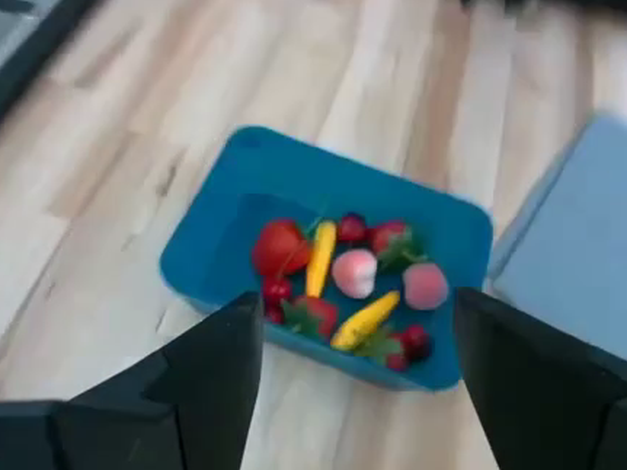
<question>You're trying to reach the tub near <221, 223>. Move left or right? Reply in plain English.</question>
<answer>Relative to the gripper, the tub near <221, 223> is on the left.</answer>
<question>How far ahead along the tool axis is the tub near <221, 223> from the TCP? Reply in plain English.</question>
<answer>To be level with the tub near <221, 223>, the gripper must still advance 226 mm.</answer>
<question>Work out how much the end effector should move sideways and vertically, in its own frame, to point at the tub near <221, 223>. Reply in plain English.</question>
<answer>The alignment correction needed for the tub near <221, 223> in the gripper's frame is 76 mm to the left and 59 mm down.</answer>
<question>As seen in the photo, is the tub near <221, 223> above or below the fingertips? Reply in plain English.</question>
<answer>The tub near <221, 223> appears above the fingertips in the photo.</answer>
